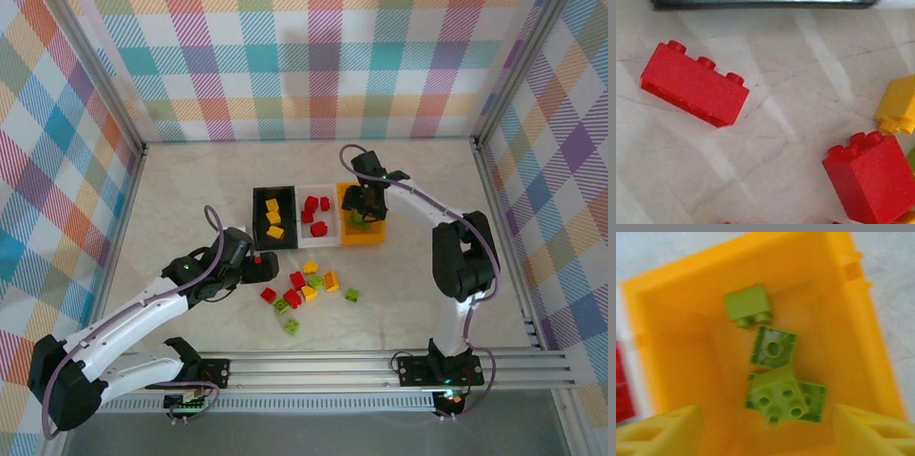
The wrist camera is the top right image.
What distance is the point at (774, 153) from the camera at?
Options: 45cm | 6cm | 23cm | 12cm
23cm
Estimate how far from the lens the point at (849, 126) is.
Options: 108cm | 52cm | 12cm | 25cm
25cm
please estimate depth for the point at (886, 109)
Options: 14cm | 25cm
25cm
